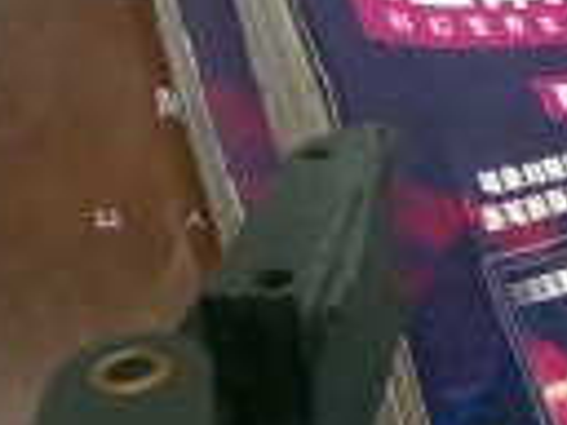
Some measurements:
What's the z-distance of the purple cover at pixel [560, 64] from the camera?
7.3in
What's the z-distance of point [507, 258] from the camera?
5.9in
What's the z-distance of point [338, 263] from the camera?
3.1in
